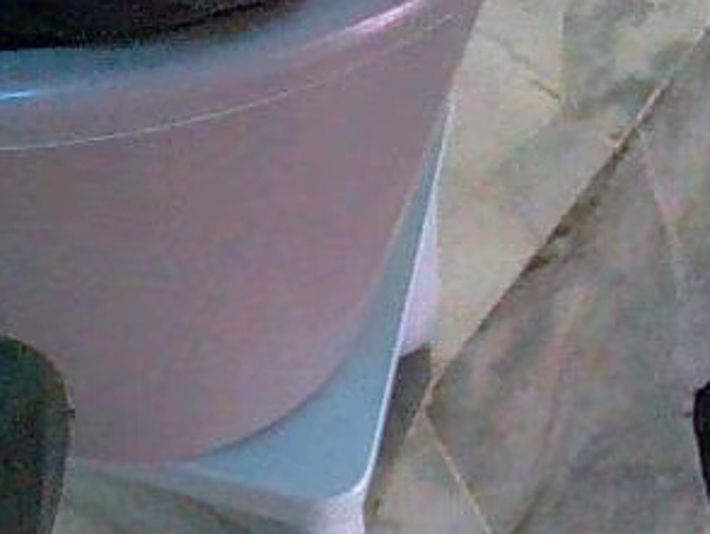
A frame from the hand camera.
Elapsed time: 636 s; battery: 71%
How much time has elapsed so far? The elapsed time is 636 seconds.
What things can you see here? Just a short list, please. Pinkish and light blue piece, dark curved-edged object, tiled floor, dark gripper tips
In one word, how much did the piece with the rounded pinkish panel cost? Unknown
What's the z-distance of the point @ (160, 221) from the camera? Roughly 9.4 inches
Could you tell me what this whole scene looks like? A smooth piece with a pinkish surface and a light blue corner fills much of the left side, with a dark, curved-edged area at the top. Beside it is a floor of marbled beige and grey tiles with diagonal seams. Dark gripper tips poke in at the left and right edges.
